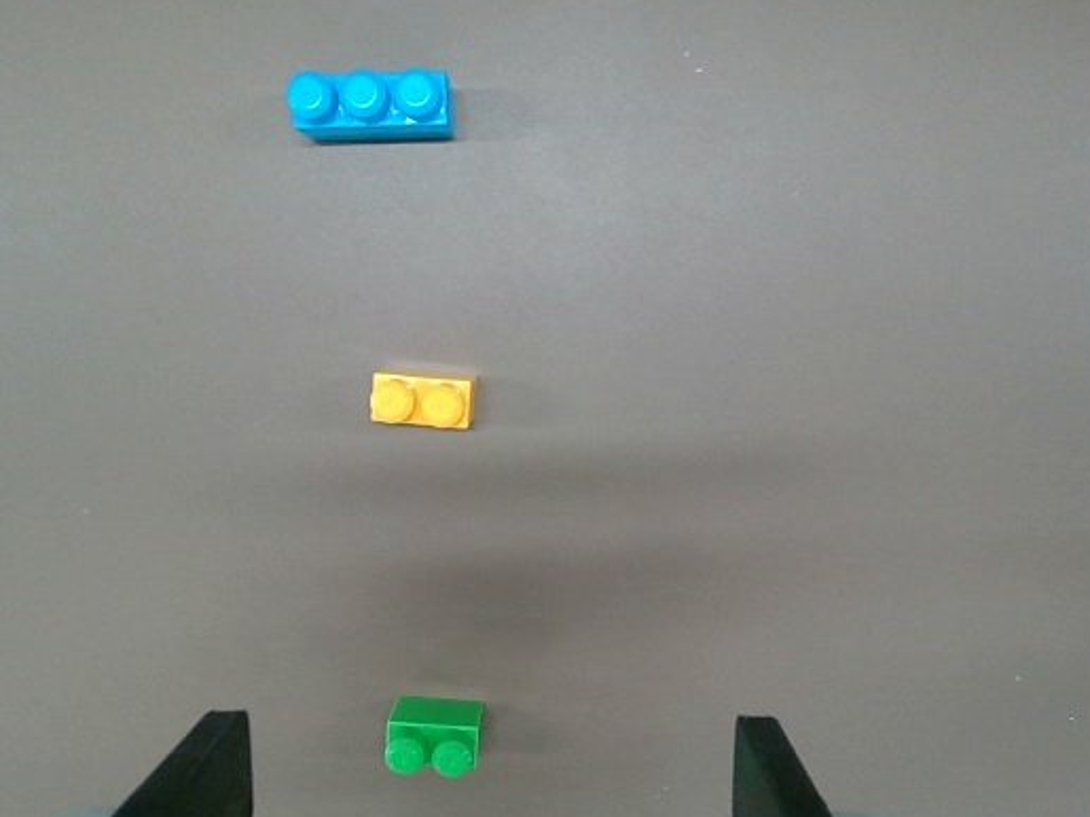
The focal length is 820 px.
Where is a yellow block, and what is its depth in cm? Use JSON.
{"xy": [407, 398], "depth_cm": 51.7}
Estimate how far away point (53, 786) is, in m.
0.607
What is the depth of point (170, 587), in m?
0.582
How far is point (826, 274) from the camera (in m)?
0.548
